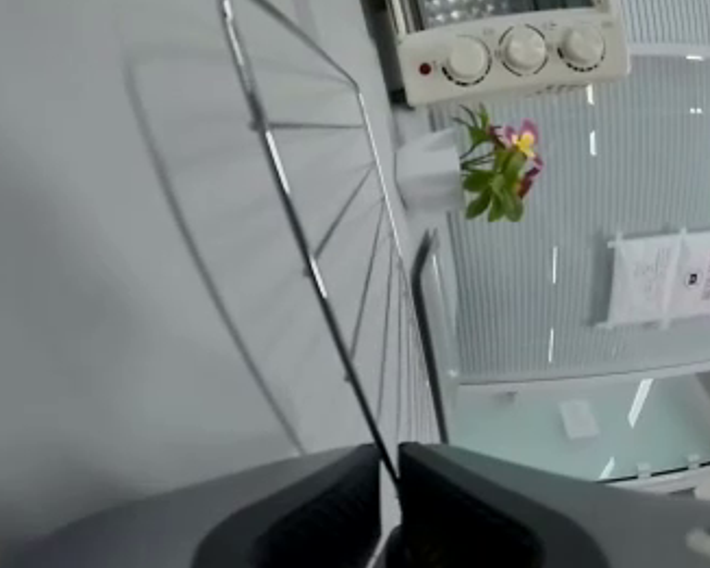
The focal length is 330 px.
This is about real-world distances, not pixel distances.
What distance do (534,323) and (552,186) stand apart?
46.0 cm

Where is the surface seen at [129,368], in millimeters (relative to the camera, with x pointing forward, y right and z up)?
(64, -50, -18)

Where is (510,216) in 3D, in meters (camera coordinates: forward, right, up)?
(0.295, 0.151, 0.066)

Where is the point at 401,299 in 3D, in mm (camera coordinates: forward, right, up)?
(297, 43, -14)

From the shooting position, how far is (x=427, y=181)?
30.6 centimetres

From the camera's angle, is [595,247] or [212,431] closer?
[212,431]

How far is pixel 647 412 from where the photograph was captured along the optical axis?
1225 millimetres

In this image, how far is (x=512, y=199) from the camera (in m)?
0.286

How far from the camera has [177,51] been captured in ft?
0.258

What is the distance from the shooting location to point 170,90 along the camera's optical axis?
0.078 m

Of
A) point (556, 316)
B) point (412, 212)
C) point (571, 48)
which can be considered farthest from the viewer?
point (556, 316)

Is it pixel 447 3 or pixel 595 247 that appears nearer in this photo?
pixel 447 3

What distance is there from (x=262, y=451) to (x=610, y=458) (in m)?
2.061

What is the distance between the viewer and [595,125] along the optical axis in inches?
26.40

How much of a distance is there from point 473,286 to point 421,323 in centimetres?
71.9

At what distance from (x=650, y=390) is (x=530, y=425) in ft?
2.281

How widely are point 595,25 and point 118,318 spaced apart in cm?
42.8

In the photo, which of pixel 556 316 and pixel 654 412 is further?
pixel 654 412

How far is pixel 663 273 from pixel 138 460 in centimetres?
121.6

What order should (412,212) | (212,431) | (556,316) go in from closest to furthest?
(212,431)
(412,212)
(556,316)

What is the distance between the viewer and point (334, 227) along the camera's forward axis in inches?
6.89

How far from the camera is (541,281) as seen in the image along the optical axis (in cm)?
92.3

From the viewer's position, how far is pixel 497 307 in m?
1.011
